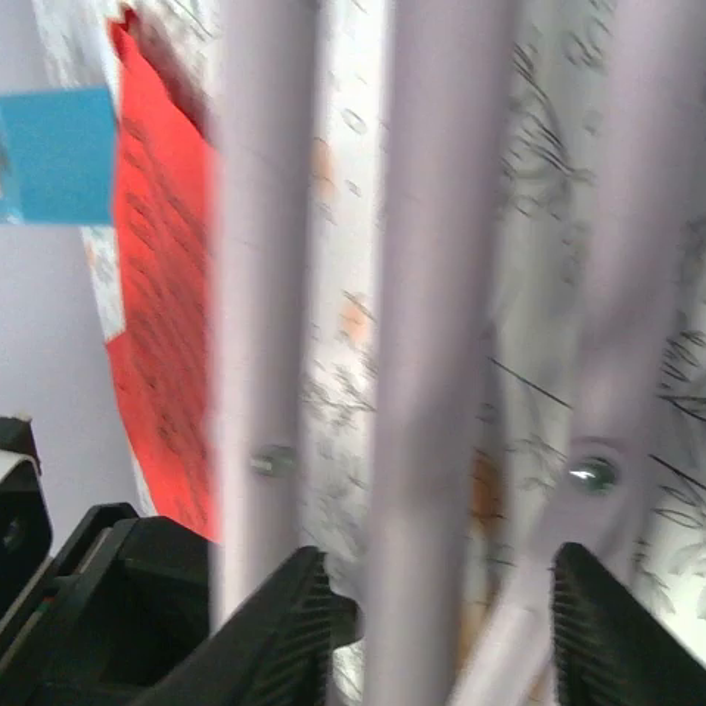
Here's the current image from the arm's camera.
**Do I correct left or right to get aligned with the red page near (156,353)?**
left

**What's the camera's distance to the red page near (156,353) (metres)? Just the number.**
0.42

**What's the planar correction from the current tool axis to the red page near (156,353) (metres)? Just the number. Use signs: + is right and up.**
(-0.19, -0.10)

